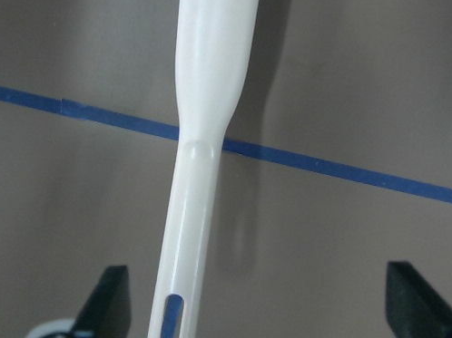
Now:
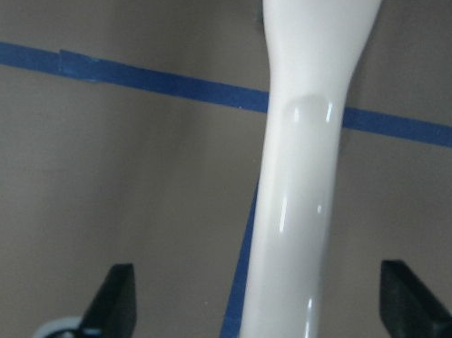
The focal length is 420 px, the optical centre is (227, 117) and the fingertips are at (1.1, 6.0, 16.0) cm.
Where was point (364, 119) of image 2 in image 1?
[265, 152]
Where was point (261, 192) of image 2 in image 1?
[169, 207]
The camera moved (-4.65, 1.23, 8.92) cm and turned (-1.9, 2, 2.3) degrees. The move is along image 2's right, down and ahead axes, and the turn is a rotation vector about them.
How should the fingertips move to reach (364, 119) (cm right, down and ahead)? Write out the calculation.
In image 1: (265, 152)
Lens distortion: small
Without the rotation = (265, 152) rotated by (1.9, -2, -2.3) degrees = (251, 137)
Parallax in x = 251 - 364 = -113 px
Pixels from centre = 251 - 227 = 24 px
Depth = (focal length · move right - pixels from centre · move ahead) / parallax = (420 · (-4.65) - 24 · 8.92) / (-113) = (-1953 - 214.08) / (-113) = -2167.08 / (-113) = 19.2 cm
Right of the camera = (x - centre x) · depth / focal length = (364 - 227) · 19.2 / 420 = 6.3 cm
Down from the camera = (y - centre y) · depth / focal length = (119 - 117) · 19.2 / 420 = 0.1 cm
From the fingertips = (right, down, depth) - fingertips = (6.3, 0.1, 19.2) - (1.1, 6.0, 16.0) = (5.2, -5.9, 3.2) cm
Would closing now pinch that exact spot? no
